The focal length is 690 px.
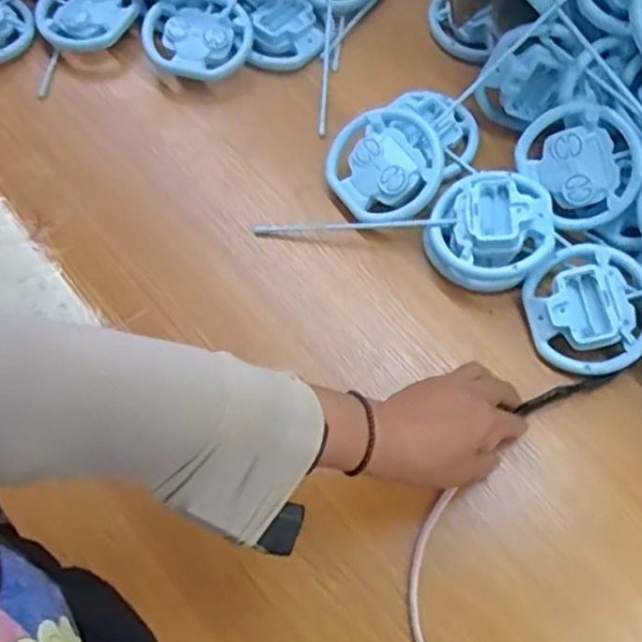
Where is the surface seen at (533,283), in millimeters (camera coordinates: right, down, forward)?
(176, -32, 559)

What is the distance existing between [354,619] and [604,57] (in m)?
0.494

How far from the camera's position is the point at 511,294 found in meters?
0.586

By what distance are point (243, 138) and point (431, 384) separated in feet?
1.041

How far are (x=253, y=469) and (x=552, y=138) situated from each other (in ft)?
1.252

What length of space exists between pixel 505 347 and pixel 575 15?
0.955 feet

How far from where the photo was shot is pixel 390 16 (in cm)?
72.1

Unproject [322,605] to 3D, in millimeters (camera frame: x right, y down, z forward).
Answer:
(3, 197, 495)

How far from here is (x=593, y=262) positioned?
0.546 meters

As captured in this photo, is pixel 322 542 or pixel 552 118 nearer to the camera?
pixel 322 542

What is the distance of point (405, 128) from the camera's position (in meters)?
0.626

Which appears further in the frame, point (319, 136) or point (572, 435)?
point (319, 136)

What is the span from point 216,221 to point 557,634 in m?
0.427

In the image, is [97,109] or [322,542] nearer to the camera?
[322,542]

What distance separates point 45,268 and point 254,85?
27.1cm

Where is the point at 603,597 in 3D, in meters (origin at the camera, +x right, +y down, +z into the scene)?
(0.204, 0.197, 0.497)

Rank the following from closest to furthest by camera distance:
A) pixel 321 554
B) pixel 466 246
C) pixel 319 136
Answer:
pixel 321 554 → pixel 466 246 → pixel 319 136

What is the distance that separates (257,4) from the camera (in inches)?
27.87

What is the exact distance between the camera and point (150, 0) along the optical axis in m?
0.689

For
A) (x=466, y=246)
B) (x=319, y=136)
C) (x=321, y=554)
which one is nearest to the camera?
(x=321, y=554)

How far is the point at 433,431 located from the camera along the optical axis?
43.9 centimetres

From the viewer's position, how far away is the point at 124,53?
2.389ft

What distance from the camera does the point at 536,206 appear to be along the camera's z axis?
0.549m
